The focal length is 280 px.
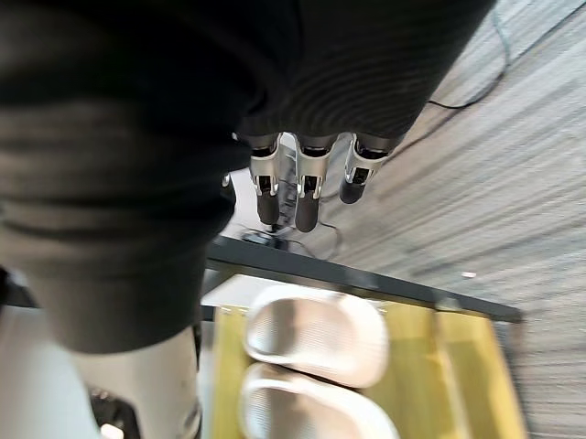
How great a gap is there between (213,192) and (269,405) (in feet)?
1.079

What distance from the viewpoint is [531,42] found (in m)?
0.620

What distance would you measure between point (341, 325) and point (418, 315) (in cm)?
20.7

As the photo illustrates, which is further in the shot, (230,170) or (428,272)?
(428,272)

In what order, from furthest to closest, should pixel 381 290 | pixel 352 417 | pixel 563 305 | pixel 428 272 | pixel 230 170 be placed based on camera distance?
1. pixel 428 272
2. pixel 563 305
3. pixel 381 290
4. pixel 352 417
5. pixel 230 170

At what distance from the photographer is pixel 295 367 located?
0.299 meters

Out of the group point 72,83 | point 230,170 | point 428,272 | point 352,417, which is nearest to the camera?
point 72,83

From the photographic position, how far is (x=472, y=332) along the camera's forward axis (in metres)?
0.499

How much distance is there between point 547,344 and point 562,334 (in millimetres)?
31

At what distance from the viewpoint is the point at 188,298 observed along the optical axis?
0.064m

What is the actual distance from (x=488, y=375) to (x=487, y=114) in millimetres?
583

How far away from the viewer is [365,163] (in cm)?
13.3

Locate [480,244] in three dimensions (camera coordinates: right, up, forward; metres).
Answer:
(0.438, -0.034, 0.622)

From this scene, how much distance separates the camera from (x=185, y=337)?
6.6 cm

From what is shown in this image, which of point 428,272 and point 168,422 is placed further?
point 428,272

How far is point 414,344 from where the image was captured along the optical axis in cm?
39.9

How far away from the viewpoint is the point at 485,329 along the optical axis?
50.2 centimetres

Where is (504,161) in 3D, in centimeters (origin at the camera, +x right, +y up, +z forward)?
(49.0, 15.2, 61.9)

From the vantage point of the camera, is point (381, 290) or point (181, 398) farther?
point (381, 290)

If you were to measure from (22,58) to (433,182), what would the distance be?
0.844 metres

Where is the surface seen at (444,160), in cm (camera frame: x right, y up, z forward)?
(42.5, 18.3, 73.9)

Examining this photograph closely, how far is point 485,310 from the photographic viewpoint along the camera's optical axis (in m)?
0.492

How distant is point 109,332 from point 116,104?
0.042m
